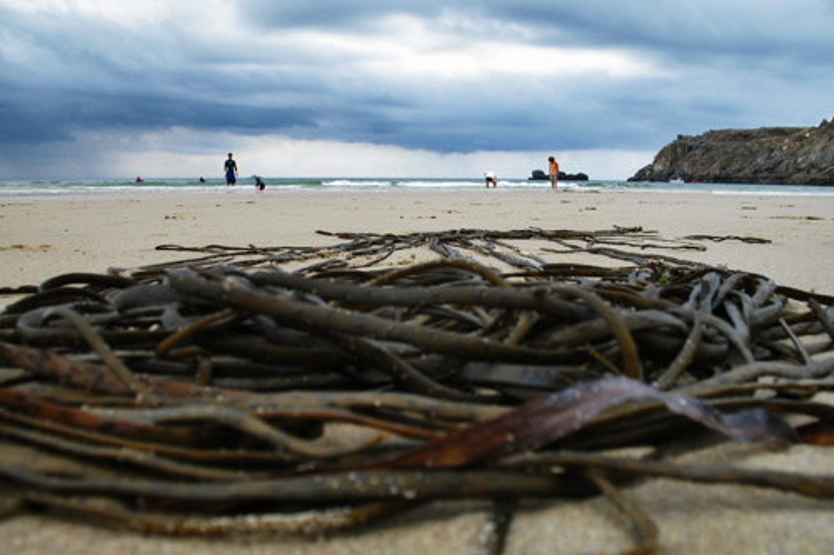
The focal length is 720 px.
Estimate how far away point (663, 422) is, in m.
0.692
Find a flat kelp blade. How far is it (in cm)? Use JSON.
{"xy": [572, 419], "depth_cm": 68.2}
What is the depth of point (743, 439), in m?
0.691
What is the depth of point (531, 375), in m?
0.698
